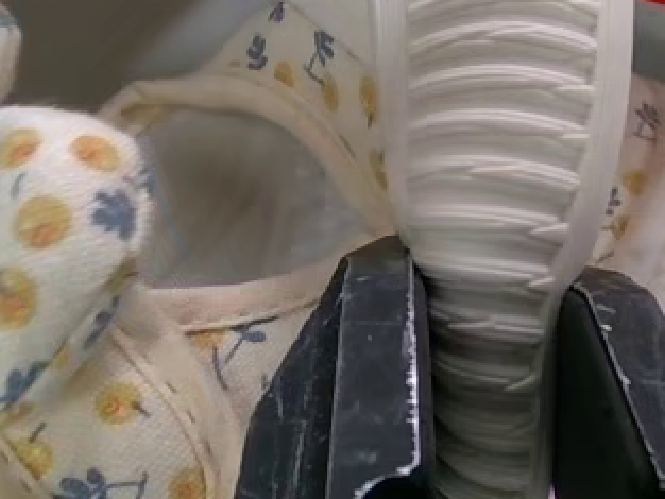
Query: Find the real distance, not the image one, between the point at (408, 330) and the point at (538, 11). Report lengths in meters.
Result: about 0.03 m
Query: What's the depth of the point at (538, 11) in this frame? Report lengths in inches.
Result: about 3 in
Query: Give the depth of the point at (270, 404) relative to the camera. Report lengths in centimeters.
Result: about 7 cm
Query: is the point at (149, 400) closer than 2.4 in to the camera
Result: no
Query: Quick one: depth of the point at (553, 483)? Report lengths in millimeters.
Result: about 85 mm
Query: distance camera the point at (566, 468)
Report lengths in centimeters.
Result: about 8 cm
